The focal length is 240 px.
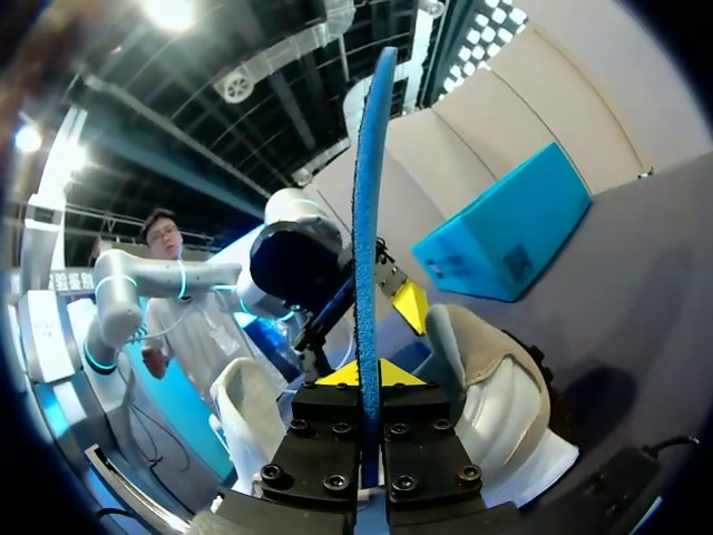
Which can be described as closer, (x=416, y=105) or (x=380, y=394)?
(x=380, y=394)

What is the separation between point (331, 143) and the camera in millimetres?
5347

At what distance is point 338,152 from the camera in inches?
215.89

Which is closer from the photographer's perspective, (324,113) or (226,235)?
(324,113)

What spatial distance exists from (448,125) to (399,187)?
93.6cm

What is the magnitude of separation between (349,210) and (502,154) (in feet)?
5.039

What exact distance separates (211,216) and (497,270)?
633.4 centimetres

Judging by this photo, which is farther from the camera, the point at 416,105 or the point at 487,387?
the point at 416,105

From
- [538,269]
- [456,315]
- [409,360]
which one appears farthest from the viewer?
[409,360]

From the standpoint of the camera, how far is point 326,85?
11.904 ft

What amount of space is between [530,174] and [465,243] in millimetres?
166

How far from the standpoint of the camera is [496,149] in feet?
5.747

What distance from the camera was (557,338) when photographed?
16.2 centimetres

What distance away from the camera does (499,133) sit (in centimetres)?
166.8

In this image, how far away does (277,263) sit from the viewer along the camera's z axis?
7.96 inches

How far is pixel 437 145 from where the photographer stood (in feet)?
5.903

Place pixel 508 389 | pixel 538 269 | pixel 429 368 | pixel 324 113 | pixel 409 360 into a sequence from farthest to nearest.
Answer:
pixel 324 113
pixel 409 360
pixel 538 269
pixel 429 368
pixel 508 389

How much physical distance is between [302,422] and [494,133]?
2424 millimetres

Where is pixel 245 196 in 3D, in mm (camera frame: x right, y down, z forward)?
(-3213, -1966, 5109)

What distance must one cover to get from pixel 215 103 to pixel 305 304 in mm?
4571

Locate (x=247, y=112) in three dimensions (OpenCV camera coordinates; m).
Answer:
(-2.341, -3.051, 3.171)

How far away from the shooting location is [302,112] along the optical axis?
3.983 metres

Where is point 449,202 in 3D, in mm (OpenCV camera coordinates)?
(611, -570, 1731)
